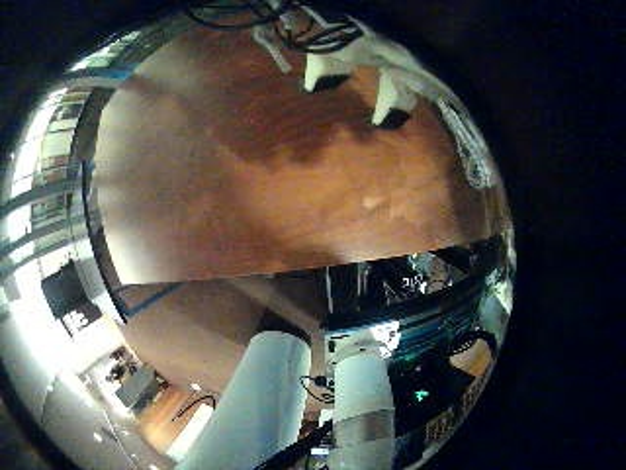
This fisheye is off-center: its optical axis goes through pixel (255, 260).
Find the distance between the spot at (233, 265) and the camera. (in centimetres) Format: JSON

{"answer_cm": 17}

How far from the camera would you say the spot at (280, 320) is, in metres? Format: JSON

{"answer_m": 1.08}

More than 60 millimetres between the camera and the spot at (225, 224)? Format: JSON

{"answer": true}

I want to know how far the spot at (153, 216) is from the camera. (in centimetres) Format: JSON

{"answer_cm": 18}

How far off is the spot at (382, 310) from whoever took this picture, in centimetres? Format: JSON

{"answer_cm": 20}

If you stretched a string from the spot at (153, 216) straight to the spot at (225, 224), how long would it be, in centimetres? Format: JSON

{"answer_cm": 13}

